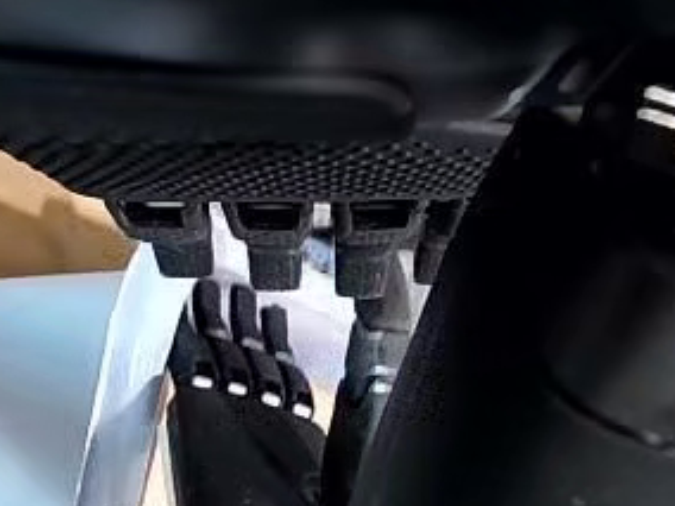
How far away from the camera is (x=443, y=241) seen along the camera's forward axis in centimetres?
14.5

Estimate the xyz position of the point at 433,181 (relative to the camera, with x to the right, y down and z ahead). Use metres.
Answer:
(0.011, -0.008, 0.087)

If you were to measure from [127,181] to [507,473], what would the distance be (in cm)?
6.5

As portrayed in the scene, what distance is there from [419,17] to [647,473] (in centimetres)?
3.8

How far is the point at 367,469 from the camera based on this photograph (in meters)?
0.073

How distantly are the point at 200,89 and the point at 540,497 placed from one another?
0.136 ft

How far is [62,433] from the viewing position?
1.111ft

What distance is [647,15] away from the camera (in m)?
0.049

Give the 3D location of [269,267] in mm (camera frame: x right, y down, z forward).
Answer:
(-17, 5, 181)

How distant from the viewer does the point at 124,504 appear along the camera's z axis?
0.326 m

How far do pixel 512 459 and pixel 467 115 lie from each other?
0.028m

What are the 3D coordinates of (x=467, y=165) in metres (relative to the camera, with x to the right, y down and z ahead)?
(0.014, -0.009, 0.081)

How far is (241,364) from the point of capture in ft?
1.169

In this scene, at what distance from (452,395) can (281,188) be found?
0.150ft

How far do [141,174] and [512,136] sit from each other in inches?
2.10

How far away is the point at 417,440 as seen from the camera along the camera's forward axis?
64mm

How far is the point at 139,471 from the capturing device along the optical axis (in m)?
0.332

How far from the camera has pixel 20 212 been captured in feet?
1.809
